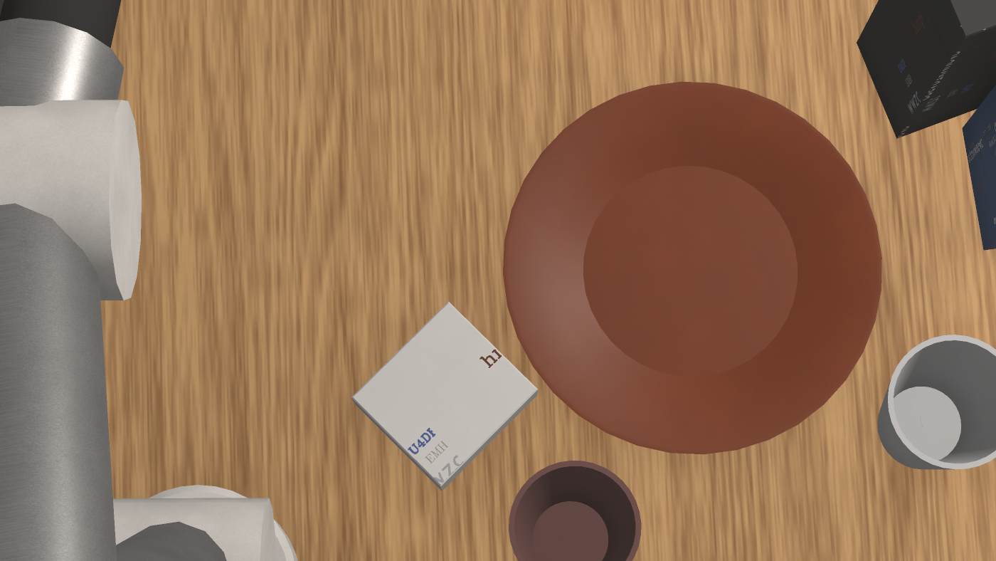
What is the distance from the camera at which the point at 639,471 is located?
1335 mm

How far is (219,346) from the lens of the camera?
1.35 m

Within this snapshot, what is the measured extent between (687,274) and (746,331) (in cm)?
4.7

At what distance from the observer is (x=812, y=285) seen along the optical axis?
1347mm

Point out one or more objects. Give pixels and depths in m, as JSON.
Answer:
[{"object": "plate", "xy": [692, 268], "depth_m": 1.353}]

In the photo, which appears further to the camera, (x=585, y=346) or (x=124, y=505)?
(x=585, y=346)

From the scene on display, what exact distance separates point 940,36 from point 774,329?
0.22m

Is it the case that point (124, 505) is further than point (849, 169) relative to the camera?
No

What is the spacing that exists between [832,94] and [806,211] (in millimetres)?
75

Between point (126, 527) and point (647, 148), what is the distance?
14.93 inches

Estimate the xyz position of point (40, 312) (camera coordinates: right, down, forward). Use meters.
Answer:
(-0.179, 0.012, 0.915)

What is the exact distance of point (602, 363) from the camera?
52.66 inches

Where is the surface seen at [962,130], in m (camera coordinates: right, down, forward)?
(0.272, -0.088, 1.371)

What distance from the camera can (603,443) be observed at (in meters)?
1.34

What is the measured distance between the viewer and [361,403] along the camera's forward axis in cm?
131.6

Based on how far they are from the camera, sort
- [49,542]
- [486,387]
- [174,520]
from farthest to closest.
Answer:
[486,387]
[174,520]
[49,542]

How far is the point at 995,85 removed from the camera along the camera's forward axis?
1277 millimetres

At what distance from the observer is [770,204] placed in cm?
135.9
